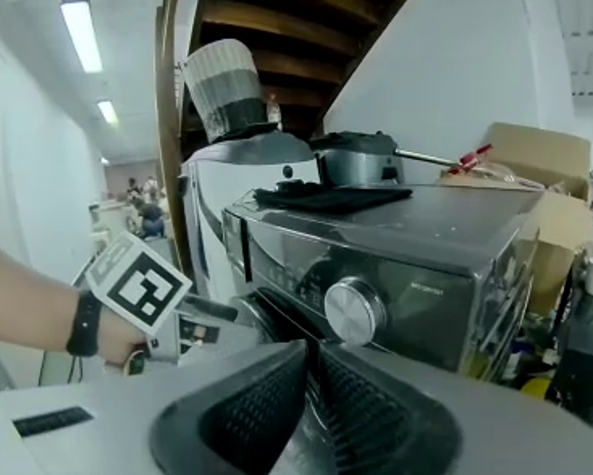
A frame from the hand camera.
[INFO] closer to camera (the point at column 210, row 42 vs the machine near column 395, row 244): the machine near column 395, row 244
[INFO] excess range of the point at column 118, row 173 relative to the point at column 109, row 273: 3521 mm
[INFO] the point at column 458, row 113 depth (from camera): 1233 mm
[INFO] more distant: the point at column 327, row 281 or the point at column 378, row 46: the point at column 378, row 46
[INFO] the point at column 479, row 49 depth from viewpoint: 982 mm
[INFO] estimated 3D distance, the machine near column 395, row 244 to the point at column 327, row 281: 89 mm
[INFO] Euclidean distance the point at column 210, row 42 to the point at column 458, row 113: 1592 mm
